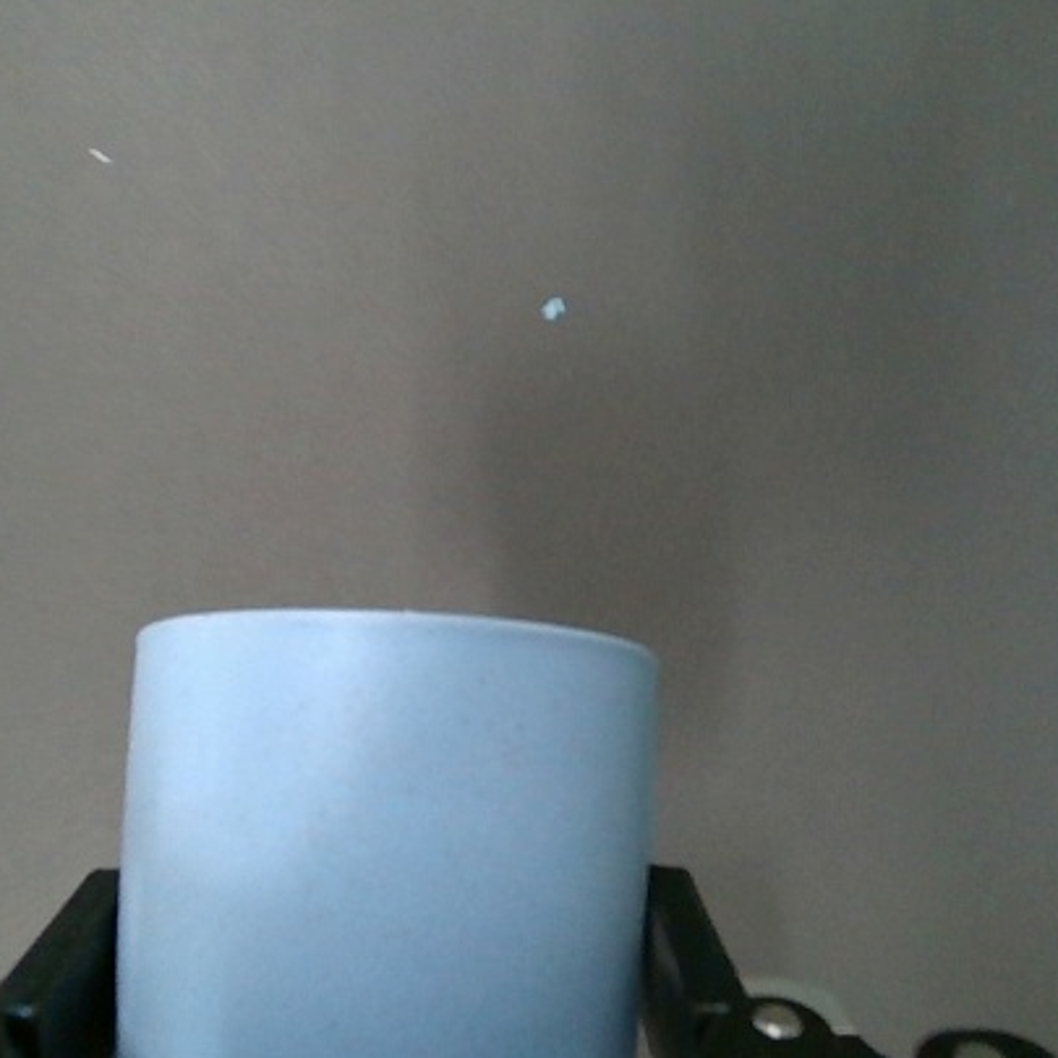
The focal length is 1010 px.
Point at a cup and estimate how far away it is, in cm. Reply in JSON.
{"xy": [385, 834], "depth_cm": 10.9}
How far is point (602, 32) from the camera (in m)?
0.314
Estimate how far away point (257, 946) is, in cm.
11.0
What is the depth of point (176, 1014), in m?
0.116
